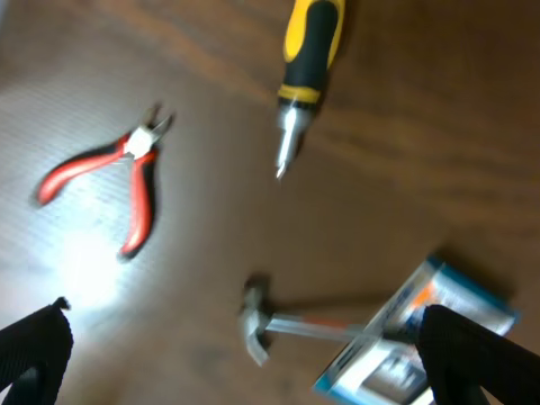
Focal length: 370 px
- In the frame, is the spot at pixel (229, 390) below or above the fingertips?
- Below.
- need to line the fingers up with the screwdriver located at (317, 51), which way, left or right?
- Right.
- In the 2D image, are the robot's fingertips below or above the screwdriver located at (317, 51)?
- Below.
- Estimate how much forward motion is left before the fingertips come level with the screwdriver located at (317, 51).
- 147 mm.
